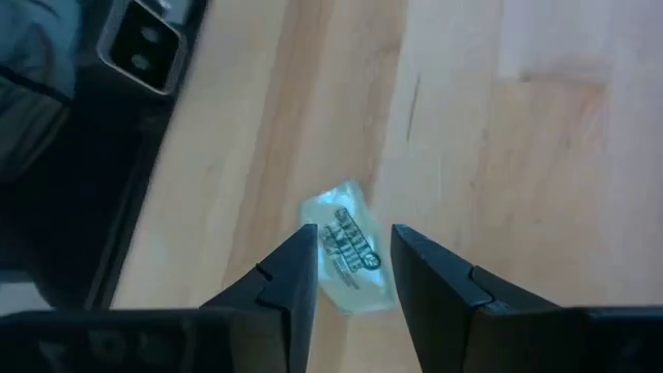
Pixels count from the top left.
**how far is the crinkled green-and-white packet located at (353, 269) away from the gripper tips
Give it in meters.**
I'd put it at 0.039 m.

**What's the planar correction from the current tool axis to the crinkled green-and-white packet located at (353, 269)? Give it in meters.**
You'd move 0.001 m to the left and 0.029 m down.

